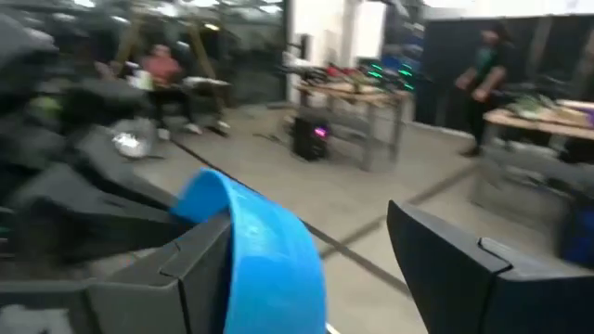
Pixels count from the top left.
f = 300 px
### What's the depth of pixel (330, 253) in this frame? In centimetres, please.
225.0 centimetres

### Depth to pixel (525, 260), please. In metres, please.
0.064 metres

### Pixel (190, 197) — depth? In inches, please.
6.2 inches

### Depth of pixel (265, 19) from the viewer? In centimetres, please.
455.8 centimetres

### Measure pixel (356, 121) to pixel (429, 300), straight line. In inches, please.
140.8 inches

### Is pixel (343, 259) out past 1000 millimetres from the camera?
Yes

